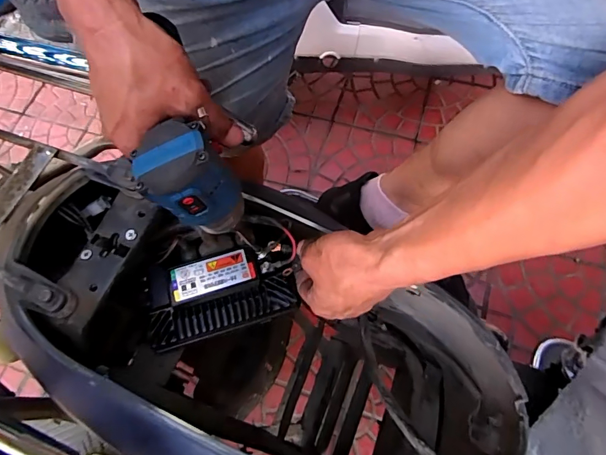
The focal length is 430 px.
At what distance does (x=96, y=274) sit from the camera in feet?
1.251

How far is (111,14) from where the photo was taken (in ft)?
0.867

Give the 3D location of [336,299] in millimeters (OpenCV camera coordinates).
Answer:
(28, 61, 376)

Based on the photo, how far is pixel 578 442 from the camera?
0.451 metres

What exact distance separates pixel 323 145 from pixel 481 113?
2.870 ft

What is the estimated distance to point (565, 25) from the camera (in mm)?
281

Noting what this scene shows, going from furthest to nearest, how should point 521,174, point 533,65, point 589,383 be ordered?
1. point 589,383
2. point 533,65
3. point 521,174

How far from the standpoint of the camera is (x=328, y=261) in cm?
36.6

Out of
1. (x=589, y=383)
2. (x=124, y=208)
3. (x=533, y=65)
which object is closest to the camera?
(x=533, y=65)

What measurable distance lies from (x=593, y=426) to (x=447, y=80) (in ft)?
3.562

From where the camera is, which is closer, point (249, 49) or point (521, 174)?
point (521, 174)

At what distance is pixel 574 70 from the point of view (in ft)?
0.962

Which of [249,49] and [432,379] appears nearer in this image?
[249,49]

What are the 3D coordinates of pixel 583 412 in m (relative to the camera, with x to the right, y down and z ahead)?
(0.281, 0.186, 0.460)

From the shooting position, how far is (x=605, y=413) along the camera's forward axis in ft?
1.486

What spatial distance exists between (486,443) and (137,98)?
1.480ft

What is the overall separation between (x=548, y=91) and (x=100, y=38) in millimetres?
313

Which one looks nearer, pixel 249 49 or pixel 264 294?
pixel 264 294

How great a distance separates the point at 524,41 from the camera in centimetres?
31.1

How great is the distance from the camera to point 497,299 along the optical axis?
1.062m

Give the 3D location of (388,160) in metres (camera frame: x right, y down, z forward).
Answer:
(0.240, -0.194, 1.227)

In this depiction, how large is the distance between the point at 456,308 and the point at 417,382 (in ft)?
0.526

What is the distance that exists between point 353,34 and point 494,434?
0.863 metres
